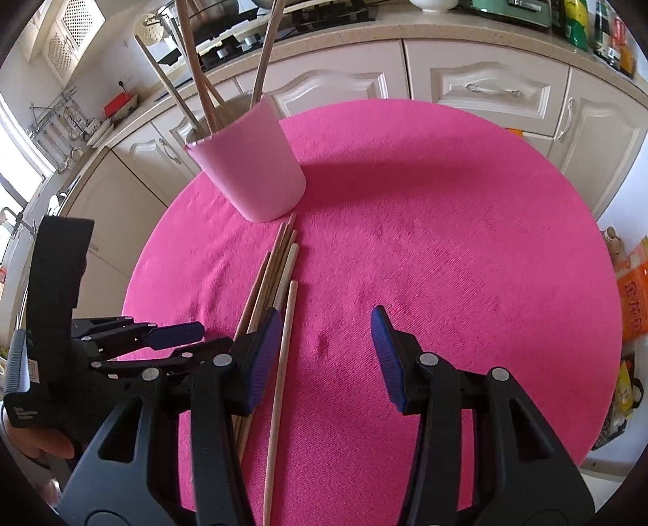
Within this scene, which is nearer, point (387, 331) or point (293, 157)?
point (387, 331)

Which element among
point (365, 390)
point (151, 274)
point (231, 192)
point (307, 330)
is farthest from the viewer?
point (151, 274)

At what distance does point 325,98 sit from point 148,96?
129.6cm

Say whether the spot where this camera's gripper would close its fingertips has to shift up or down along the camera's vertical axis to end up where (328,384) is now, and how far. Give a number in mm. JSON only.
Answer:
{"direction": "down", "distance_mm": 57}

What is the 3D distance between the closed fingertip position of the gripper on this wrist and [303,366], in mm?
61

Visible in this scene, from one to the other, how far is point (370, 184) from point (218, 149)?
14.1 centimetres

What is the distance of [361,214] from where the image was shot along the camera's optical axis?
8.56 inches

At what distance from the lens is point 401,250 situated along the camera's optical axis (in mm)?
189

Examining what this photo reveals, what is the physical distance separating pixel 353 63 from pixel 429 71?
163 millimetres

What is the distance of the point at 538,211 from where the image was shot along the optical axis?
6.50 inches

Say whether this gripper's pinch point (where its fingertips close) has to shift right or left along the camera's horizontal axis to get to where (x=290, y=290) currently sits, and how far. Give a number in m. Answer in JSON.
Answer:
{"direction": "left", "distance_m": 0.029}

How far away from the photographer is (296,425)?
0.14 m

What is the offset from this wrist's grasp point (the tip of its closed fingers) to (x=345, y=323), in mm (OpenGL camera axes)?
(12, -17, -44)

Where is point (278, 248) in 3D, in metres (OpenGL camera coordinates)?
(-0.042, 0.001, -0.217)

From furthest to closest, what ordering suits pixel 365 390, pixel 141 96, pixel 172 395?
pixel 141 96
pixel 365 390
pixel 172 395

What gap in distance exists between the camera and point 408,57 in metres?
0.38

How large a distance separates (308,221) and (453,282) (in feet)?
0.45

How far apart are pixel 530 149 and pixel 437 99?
34.2 centimetres

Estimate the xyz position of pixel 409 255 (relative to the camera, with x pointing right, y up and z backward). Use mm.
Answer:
(64, -5, -185)

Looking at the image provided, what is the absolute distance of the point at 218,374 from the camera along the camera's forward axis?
69mm

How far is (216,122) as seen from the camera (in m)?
0.20

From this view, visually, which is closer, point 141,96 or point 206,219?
point 206,219

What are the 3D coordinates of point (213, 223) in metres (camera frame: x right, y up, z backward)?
(-0.133, 0.030, -0.272)

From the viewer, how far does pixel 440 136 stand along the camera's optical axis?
0.796 feet

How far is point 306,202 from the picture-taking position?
243mm

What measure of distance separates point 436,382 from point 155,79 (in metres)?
1.76

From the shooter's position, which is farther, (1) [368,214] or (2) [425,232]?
(1) [368,214]
